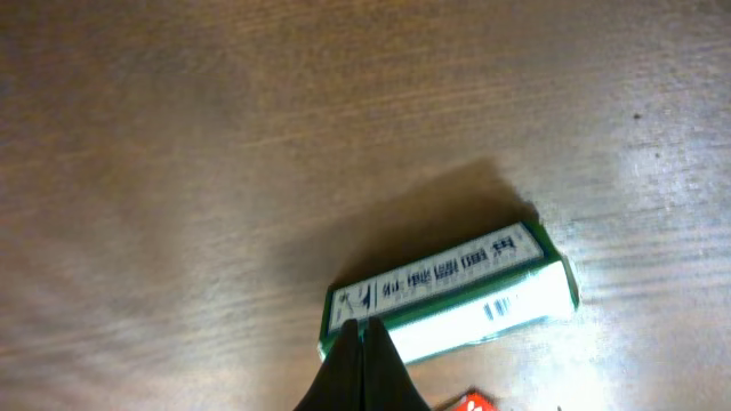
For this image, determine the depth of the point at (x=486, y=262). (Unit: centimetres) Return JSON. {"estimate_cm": 13.7}
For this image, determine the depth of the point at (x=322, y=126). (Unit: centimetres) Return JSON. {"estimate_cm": 13.0}
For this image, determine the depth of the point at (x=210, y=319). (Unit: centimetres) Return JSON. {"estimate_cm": 17.5}
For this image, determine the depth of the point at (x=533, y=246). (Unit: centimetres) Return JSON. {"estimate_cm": 13.3}
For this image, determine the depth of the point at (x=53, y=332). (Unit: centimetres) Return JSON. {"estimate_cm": 17.9}
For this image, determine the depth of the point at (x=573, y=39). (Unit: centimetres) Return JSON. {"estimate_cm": 11.7}
